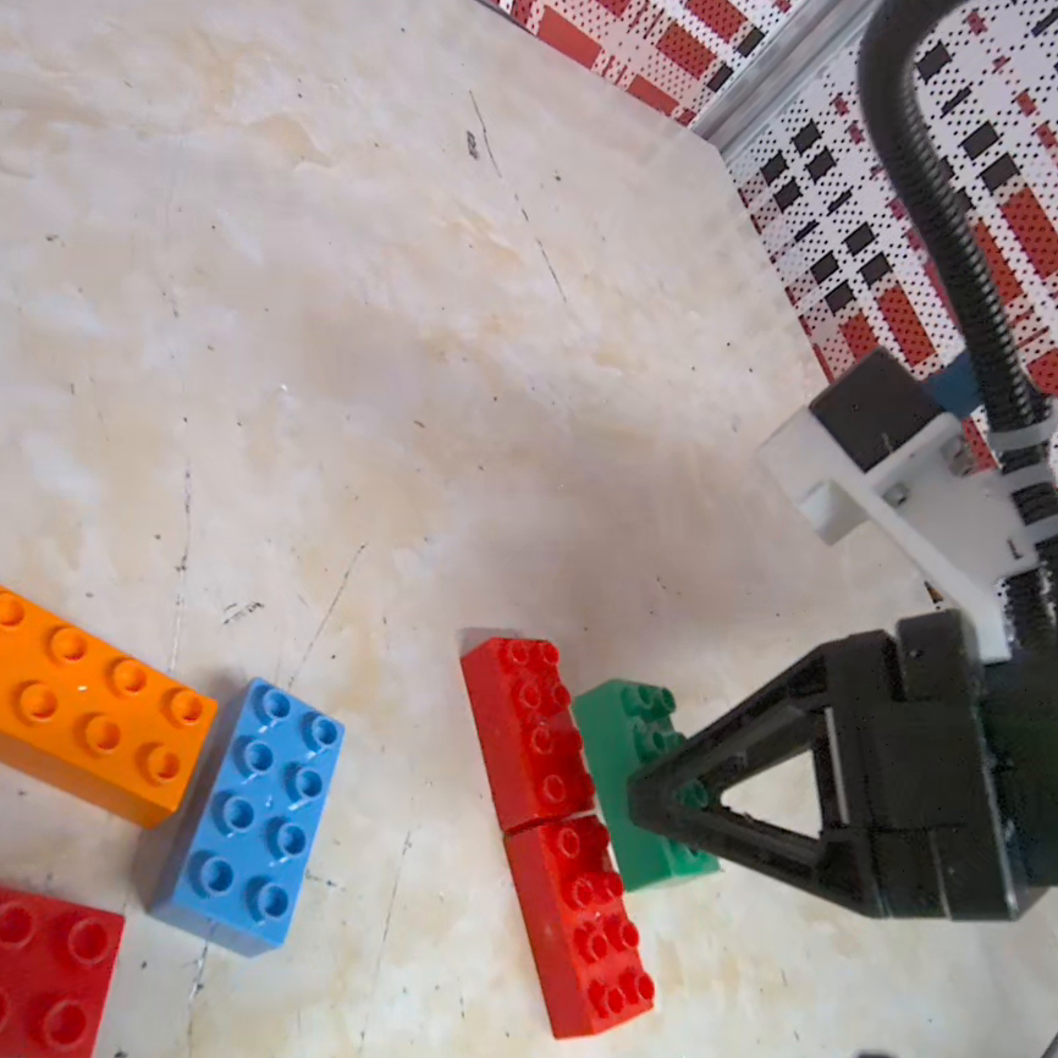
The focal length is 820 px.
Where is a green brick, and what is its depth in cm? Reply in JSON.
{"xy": [615, 747], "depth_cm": 28.5}
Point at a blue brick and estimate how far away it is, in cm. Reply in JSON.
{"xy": [251, 814], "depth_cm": 21.2}
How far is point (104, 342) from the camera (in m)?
0.270
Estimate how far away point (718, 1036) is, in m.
0.310
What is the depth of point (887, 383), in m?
0.238
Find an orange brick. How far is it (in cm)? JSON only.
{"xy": [64, 701], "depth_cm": 19.8}
